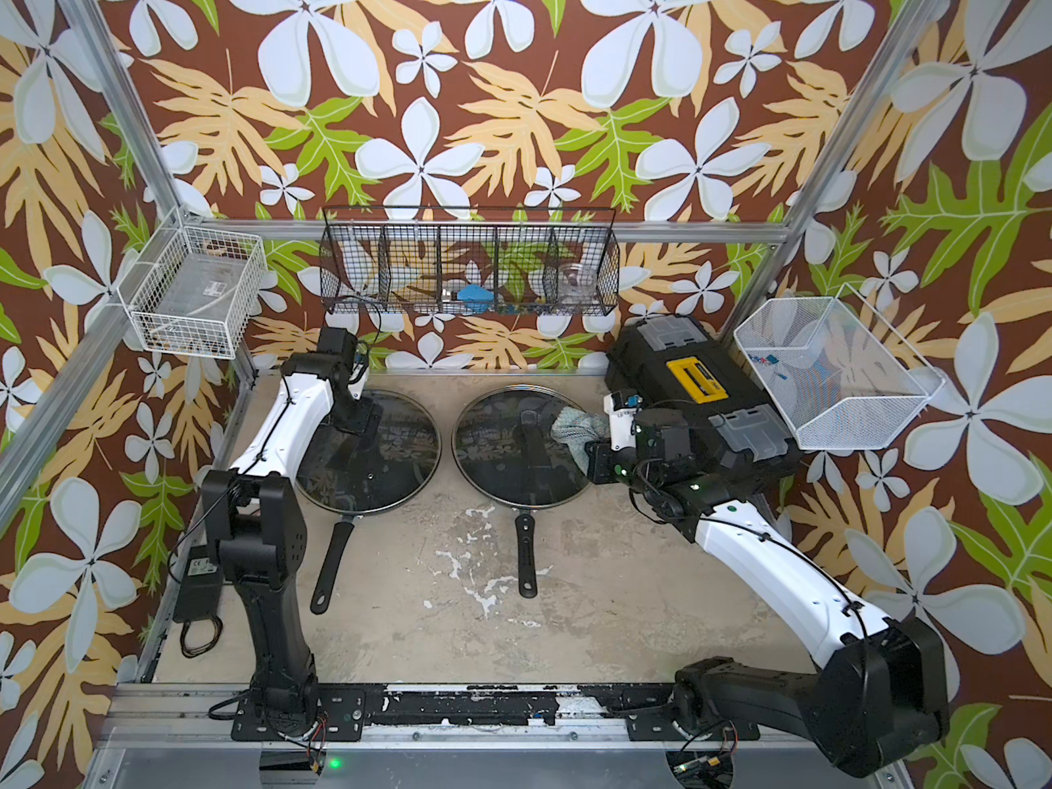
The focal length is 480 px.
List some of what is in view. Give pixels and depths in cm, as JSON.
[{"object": "black wire basket", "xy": [440, 260], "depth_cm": 99.7}, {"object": "black base rail", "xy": [316, 715], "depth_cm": 69.6}, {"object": "blue object in basket", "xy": [477, 297], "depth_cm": 96.2}]
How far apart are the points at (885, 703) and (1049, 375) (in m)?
0.43
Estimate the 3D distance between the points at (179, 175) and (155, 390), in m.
0.40
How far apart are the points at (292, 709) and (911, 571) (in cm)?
90.4
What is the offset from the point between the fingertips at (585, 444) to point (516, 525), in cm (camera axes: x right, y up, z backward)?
-11.6, -15.1, -4.0
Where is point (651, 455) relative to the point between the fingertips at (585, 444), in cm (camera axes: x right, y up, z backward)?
3.3, -0.5, 20.2
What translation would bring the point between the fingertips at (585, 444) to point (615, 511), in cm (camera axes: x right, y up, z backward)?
9.9, -14.3, -14.2
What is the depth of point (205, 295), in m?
0.87
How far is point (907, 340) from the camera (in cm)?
70.4
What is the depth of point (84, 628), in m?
0.70
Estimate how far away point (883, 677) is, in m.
0.40
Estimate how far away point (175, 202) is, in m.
0.90
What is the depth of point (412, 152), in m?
0.85
